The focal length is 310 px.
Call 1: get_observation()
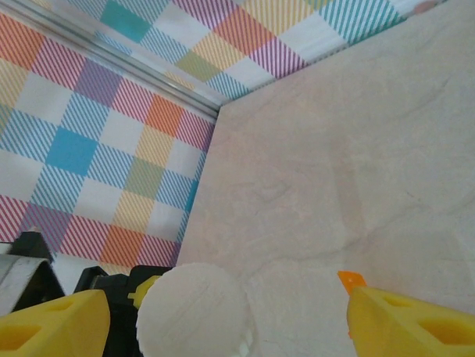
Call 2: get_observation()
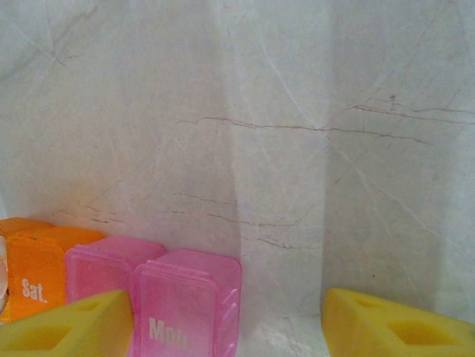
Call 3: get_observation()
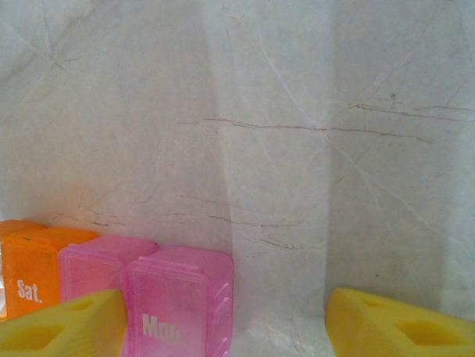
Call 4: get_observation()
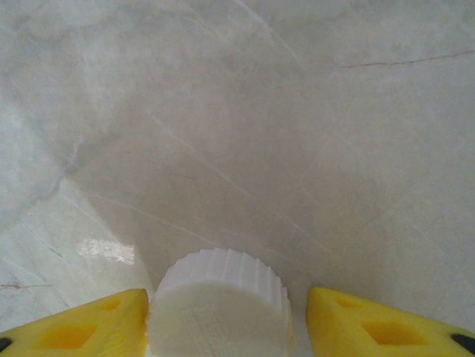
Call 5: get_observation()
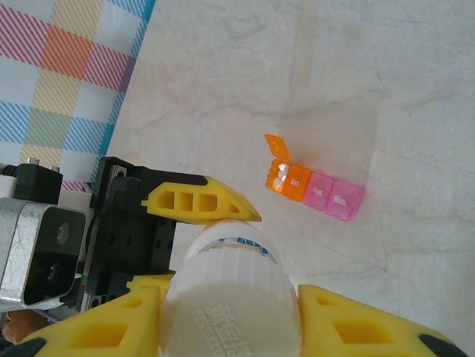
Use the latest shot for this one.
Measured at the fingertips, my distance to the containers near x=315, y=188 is 0.271 metres.
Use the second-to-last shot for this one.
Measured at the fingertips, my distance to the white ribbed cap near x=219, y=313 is 0.013 metres.
